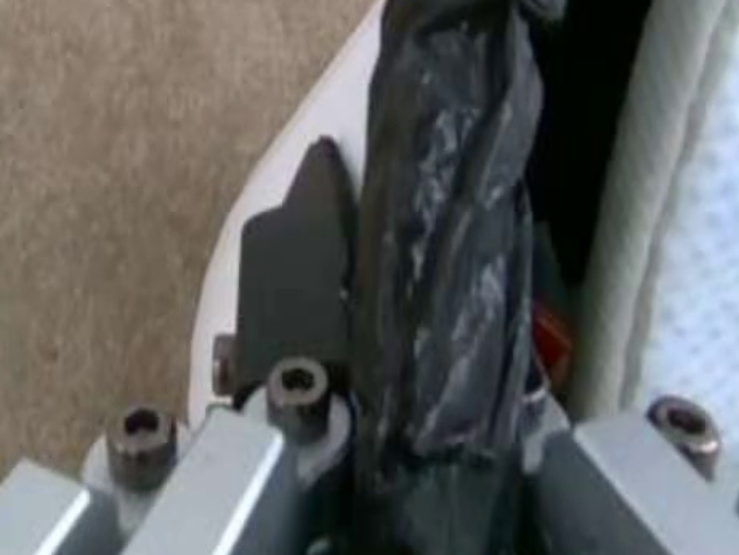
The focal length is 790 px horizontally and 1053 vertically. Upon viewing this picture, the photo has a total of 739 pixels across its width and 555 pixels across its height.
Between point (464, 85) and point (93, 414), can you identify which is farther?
point (93, 414)

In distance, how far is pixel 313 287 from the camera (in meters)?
0.112

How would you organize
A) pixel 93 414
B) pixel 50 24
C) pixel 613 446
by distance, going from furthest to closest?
pixel 50 24, pixel 93 414, pixel 613 446

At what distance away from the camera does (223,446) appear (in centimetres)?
8.7

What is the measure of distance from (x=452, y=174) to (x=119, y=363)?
31.4cm

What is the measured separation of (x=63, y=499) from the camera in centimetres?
8.2

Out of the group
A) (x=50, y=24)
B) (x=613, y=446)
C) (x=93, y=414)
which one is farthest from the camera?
(x=50, y=24)

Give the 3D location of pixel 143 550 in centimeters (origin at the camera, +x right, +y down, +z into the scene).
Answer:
(-2.2, 2.0, 7.5)

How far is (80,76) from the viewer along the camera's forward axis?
16.22 inches

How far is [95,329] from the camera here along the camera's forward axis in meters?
0.376

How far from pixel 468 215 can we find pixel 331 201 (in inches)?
1.28

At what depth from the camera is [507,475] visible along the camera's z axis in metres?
0.094

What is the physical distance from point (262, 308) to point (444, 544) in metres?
0.036

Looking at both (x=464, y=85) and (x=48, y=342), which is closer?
(x=464, y=85)

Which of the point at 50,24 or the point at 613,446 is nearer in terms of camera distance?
the point at 613,446

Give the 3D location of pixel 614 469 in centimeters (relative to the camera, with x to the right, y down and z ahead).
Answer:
(2.6, 1.5, 8.8)

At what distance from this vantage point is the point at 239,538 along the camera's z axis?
0.078 m

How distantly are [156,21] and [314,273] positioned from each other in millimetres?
359

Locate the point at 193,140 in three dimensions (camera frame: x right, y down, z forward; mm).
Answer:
(-97, -57, 419)

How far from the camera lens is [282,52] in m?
0.451

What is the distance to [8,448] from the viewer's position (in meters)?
0.349

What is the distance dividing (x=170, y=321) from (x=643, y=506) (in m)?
0.329
